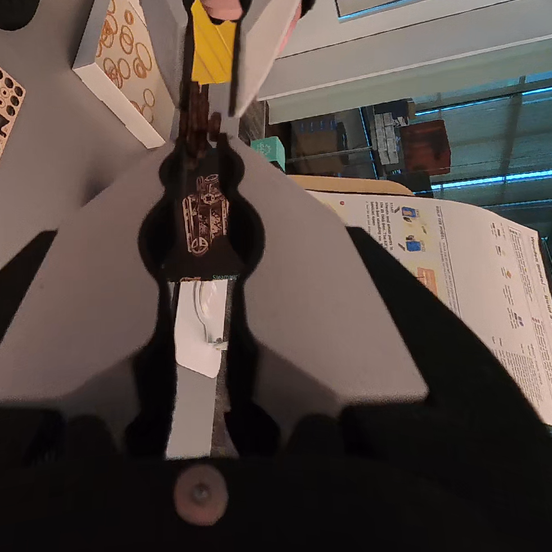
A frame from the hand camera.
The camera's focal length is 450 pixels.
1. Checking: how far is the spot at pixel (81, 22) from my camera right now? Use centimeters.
45.7 centimeters
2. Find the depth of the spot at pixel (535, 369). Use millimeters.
666 millimeters
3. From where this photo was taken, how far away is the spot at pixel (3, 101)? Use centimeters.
35.3 centimeters
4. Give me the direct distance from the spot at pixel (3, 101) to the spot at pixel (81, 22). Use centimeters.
17.7 centimeters
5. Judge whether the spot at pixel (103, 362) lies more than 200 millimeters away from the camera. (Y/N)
N
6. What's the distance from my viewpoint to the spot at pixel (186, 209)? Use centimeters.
62.8 centimeters
